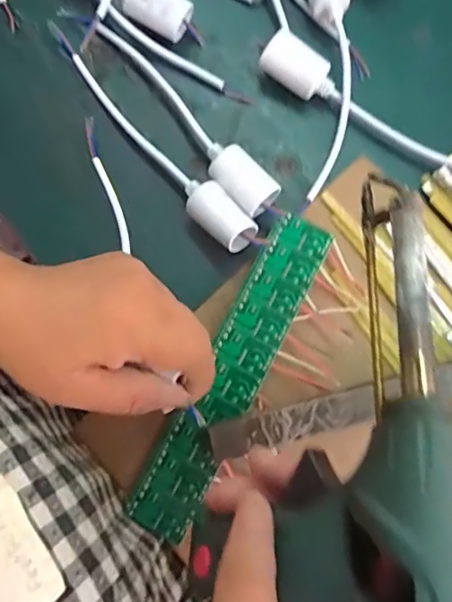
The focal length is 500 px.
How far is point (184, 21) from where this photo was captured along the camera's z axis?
1.128 feet

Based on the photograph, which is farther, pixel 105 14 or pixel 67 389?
pixel 105 14

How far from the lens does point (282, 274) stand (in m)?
0.315

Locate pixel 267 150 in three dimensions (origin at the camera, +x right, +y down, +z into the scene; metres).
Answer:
(0.030, -0.108, 0.342)

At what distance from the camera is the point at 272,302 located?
12.33 inches

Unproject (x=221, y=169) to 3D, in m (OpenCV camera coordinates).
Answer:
(-0.002, -0.088, 0.321)

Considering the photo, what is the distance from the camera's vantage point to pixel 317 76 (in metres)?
0.329

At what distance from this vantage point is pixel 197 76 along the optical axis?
347 millimetres

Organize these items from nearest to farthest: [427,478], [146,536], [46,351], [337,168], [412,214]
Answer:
1. [427,478]
2. [412,214]
3. [46,351]
4. [146,536]
5. [337,168]

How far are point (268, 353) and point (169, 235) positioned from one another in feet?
0.356

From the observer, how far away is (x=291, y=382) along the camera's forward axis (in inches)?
12.65

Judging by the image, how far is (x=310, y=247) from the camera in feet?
1.038

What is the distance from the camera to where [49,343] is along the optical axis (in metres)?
0.228

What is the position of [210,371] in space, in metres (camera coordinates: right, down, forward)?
(-0.007, 0.033, 0.246)

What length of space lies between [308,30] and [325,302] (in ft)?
0.689

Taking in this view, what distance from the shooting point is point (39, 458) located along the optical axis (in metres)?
0.242

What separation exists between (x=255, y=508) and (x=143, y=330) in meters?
0.089

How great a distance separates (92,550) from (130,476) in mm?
87

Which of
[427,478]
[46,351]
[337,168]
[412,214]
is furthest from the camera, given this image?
[337,168]

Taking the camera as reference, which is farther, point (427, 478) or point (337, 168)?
point (337, 168)

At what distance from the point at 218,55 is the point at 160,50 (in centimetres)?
4.2

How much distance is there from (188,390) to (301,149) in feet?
0.617

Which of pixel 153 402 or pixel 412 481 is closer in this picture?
pixel 412 481
